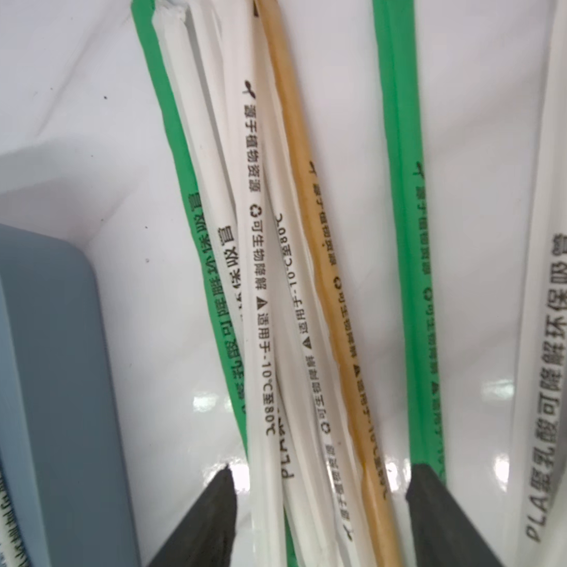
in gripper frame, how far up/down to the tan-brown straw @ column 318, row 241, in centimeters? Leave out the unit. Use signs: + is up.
5.2
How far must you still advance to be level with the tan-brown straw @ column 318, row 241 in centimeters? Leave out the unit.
5.4
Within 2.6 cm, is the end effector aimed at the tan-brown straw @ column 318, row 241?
Nope.
